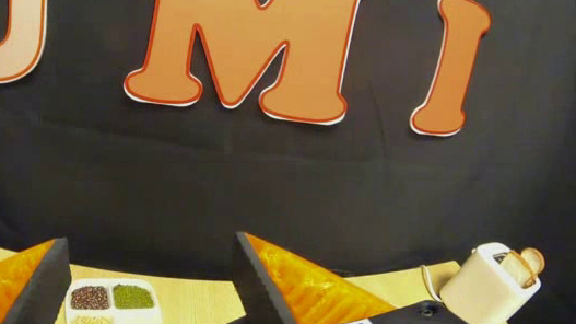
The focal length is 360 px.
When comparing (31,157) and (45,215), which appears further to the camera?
(45,215)

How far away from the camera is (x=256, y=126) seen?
1.903 feet

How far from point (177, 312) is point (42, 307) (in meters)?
0.55

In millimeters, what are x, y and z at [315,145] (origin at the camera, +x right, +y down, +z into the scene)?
(50, -32, 629)

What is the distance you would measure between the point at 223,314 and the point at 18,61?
64.1 centimetres

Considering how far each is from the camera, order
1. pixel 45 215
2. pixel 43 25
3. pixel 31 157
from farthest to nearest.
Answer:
pixel 45 215 → pixel 31 157 → pixel 43 25

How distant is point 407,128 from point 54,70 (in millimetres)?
662

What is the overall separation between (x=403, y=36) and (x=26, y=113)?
705mm

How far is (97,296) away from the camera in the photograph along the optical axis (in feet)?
1.71

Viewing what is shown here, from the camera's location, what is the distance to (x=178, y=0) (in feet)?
1.44

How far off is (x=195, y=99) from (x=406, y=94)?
39.5 centimetres

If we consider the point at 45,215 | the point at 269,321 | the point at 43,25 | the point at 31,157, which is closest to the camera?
the point at 269,321

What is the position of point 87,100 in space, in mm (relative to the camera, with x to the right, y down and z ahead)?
(-322, -111, 490)

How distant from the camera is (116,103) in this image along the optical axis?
0.50 m

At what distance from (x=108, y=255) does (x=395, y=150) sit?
25.32 inches

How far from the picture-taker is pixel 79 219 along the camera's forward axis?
24.16 inches

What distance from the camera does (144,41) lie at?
46.0 cm

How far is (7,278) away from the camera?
8.8 cm

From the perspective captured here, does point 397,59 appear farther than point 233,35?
Yes

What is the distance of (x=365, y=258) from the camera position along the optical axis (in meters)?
0.83

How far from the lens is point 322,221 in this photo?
72.4 centimetres

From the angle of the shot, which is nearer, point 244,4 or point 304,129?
point 244,4

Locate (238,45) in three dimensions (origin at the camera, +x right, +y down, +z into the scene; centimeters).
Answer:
(-6.8, -19.8, 50.0)
